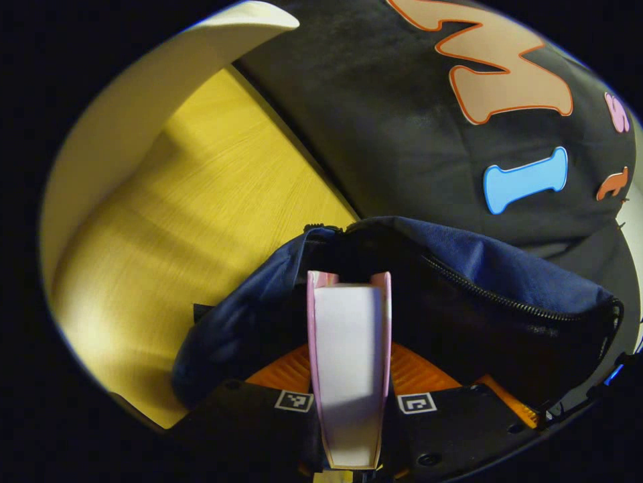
In this photo, of the spot at <181, 180> and the spot at <252, 389>, the one closer to the camera is the spot at <252, 389>.
The distance between the lens and the pink-covered book at <348, 349> is 81 millimetres.
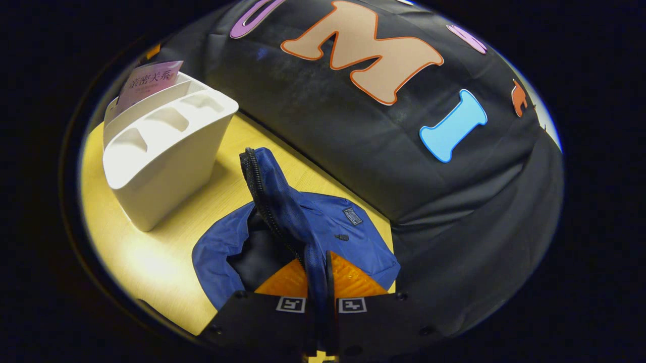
In this photo, of the spot at <343, 161> and the spot at <351, 116>, the one closer to the camera is the spot at <351, 116>.
The distance between the lens and the spot at <291, 133> is 525 millimetres.
